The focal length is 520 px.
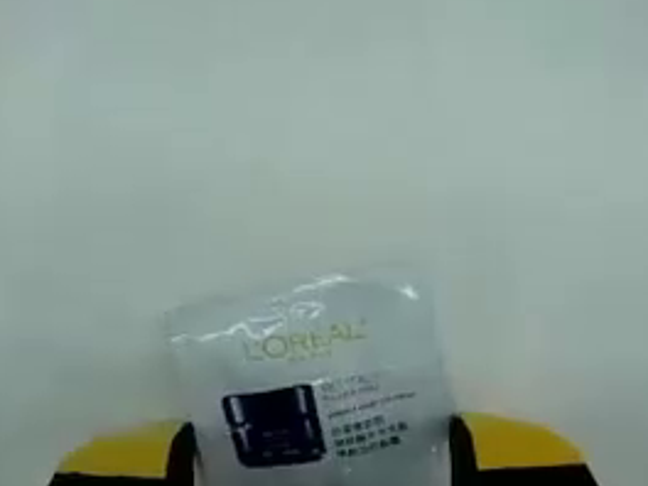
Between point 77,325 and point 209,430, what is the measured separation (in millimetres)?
42

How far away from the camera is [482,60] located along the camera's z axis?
0.126 metres

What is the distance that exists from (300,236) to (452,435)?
59 millimetres

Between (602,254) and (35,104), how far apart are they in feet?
0.522

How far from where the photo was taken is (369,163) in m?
0.124

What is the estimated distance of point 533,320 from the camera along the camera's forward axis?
12.4 centimetres

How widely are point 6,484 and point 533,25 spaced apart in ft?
0.652

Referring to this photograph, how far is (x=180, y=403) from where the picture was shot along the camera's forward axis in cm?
12.0

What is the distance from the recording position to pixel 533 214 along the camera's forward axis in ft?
0.409

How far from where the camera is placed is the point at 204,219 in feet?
0.403

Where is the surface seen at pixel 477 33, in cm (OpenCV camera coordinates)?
(4.2, -5.5, 12.6)

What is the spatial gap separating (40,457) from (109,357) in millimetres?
39

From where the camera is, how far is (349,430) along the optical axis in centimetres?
11.9

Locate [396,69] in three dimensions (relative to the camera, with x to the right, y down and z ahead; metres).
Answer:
(0.019, -0.044, 0.126)

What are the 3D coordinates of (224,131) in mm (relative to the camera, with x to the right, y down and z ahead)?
(-24, -27, 124)

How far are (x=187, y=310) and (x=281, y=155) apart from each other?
0.044 m

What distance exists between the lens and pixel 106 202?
0.401ft

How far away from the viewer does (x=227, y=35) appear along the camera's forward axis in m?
0.125
